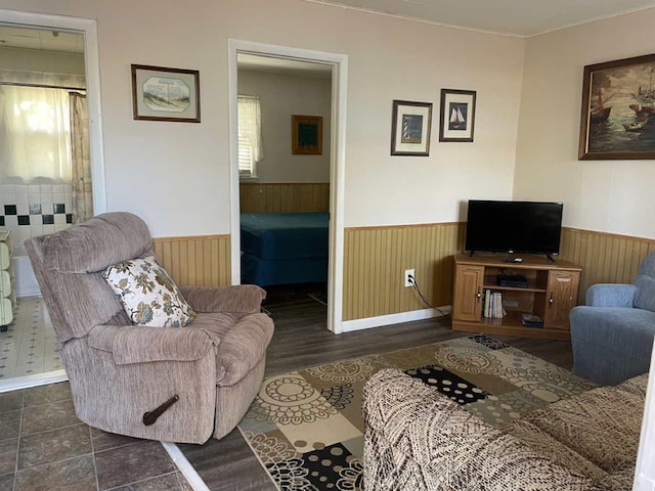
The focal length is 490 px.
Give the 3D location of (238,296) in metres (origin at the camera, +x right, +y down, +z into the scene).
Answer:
(-0.54, 0.31, 2.97)

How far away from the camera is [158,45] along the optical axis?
3068 millimetres

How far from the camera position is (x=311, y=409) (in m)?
2.74

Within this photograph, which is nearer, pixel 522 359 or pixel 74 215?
pixel 522 359

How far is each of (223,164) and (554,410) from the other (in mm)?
2513

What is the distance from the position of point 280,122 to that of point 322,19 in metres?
3.41

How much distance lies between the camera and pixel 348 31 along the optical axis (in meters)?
3.67

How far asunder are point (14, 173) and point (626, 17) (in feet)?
19.1

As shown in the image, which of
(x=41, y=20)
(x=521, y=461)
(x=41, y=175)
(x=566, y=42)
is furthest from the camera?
(x=41, y=175)

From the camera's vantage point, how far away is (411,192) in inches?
164

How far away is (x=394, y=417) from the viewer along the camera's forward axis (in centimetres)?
140

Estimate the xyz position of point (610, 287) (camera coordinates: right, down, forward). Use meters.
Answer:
(1.90, 0.28, 3.26)

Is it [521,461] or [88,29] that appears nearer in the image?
[521,461]

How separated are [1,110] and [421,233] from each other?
175 inches

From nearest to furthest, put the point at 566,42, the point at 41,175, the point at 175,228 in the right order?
the point at 175,228, the point at 566,42, the point at 41,175

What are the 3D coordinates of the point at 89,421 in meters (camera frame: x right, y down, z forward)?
(-1.18, 0.88, 2.42)

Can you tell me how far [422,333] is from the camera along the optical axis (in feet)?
13.2

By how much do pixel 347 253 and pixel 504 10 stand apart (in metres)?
2.17

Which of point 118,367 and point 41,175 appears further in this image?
point 41,175

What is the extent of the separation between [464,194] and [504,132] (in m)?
0.70

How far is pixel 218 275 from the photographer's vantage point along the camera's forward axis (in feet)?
11.5

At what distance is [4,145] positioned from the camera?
16.6ft

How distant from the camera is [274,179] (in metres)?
6.95
